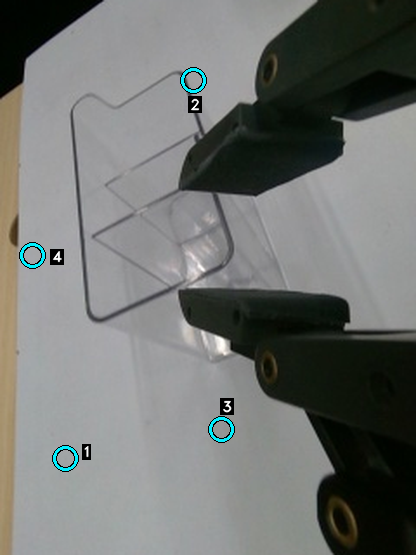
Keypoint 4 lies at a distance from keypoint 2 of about 0.20 metres.
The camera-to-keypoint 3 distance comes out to 0.21 metres.
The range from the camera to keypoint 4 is 0.32 metres.
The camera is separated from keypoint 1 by 0.24 metres.
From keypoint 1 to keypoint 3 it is 0.11 metres.
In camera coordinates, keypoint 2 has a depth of 0.31 metres.
